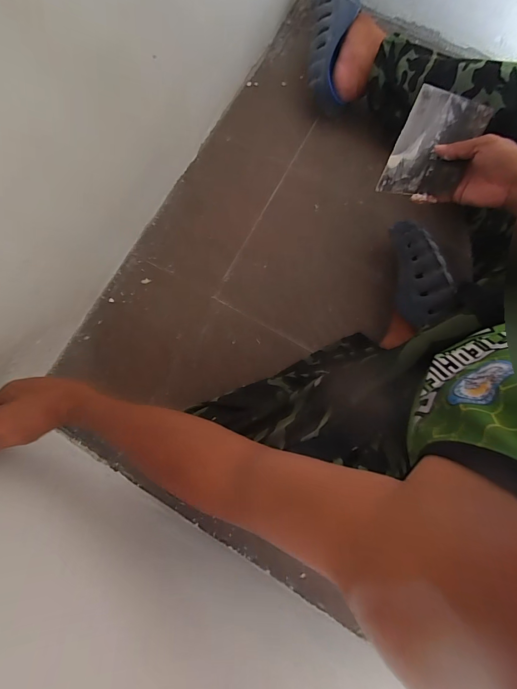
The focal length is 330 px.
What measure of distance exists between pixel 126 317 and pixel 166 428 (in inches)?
11.59

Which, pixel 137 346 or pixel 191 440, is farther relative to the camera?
pixel 137 346

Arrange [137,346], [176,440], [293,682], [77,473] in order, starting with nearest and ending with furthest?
[176,440] → [293,682] → [77,473] → [137,346]

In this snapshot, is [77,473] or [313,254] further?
[313,254]

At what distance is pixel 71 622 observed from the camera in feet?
1.242

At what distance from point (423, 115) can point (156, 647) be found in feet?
2.449

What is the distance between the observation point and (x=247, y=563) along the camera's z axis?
0.559 metres

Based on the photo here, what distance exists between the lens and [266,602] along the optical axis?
20.31 inches

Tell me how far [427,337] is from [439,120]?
12.07 inches

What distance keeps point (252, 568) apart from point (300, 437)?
252 mm

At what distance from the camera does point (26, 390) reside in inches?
15.61

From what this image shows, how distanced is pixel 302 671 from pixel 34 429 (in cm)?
43.8

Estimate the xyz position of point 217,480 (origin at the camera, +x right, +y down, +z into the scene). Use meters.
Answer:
(-0.041, 0.131, 0.349)

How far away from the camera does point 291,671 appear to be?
0.447 m

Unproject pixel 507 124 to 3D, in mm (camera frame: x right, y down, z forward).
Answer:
(365, -328, 455)

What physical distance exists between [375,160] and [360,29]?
229mm

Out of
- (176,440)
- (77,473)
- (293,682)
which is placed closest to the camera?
(176,440)

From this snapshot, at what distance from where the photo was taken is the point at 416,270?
1.680 feet

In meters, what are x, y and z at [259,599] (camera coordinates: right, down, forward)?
(0.000, 0.351, 0.516)

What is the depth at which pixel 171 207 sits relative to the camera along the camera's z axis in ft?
2.028

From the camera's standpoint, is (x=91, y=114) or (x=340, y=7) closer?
(x=91, y=114)

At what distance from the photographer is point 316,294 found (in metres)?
0.616

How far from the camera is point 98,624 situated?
1.286ft
